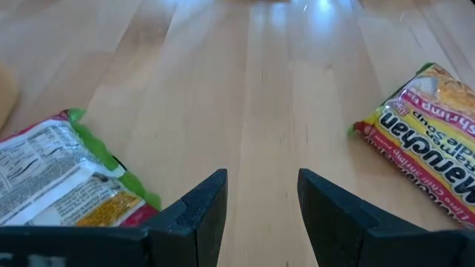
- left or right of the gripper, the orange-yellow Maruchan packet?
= right
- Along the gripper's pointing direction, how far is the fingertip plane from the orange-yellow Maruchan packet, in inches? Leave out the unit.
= 2.8
